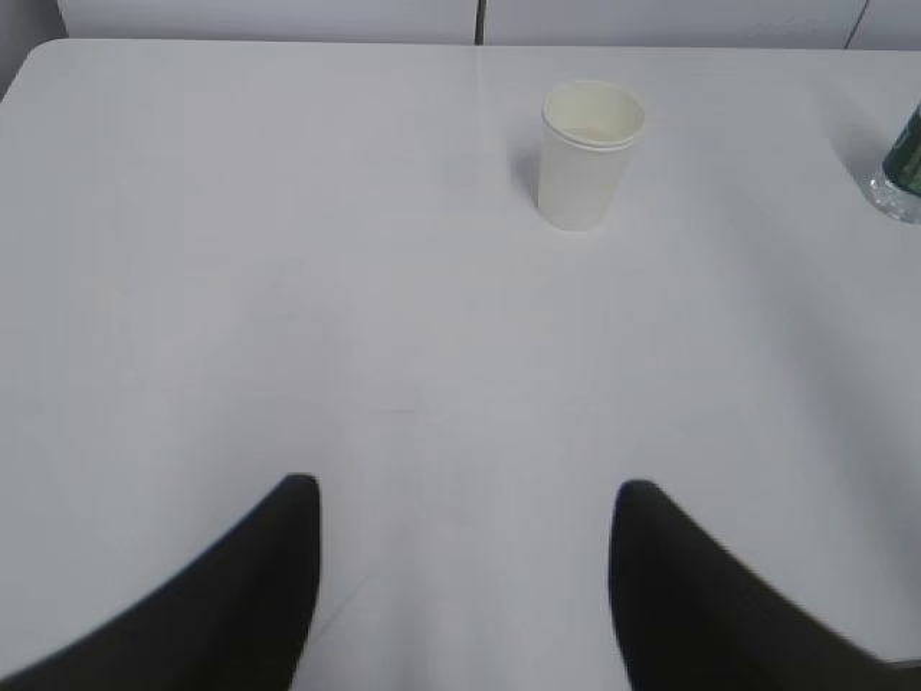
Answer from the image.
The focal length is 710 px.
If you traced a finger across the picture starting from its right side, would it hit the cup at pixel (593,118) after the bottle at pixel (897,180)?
Yes

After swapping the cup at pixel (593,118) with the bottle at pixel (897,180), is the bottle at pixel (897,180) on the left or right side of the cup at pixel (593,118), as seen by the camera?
Left

